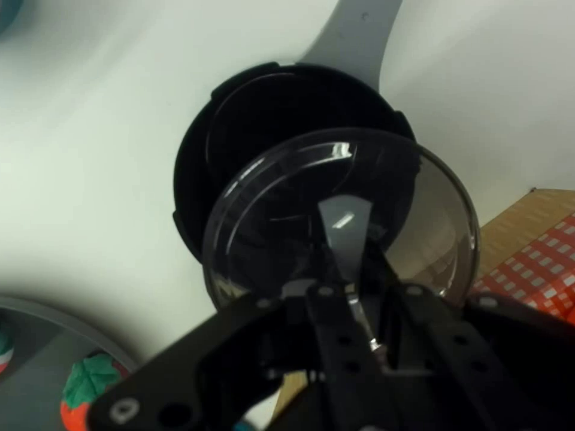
the lid at pixel column 260, row 234-to-spot at pixel column 568, row 242 depth gap: 5cm.
the spot at pixel column 317, row 345/the spot at pixel column 266, row 249 closer to camera: The spot at pixel column 317, row 345.
the spot at pixel column 556, row 168 depth from viewpoint: 30cm.
the black pot at pixel column 254, row 114 z-depth: 19cm.
farther item, the spot at pixel column 319, row 400 vs the spot at pixel column 91, row 82: The spot at pixel column 91, row 82.
the spot at pixel column 508, row 88 camera range: 28cm.
